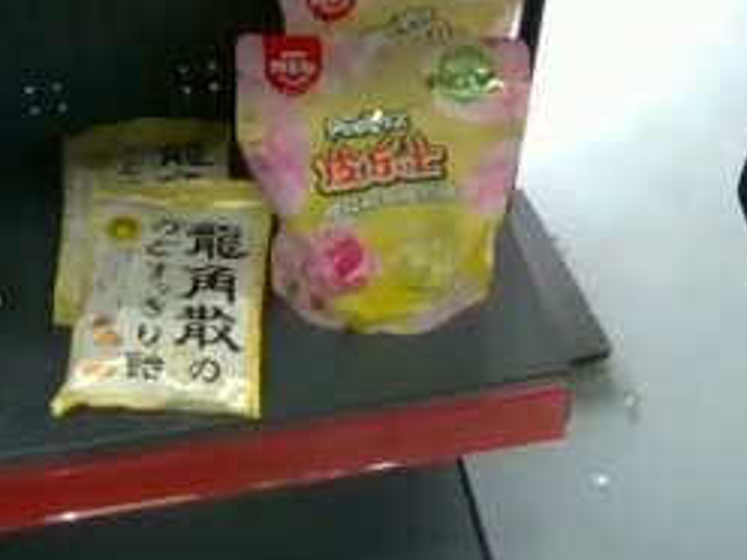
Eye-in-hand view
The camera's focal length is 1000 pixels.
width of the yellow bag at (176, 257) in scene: 5 inches
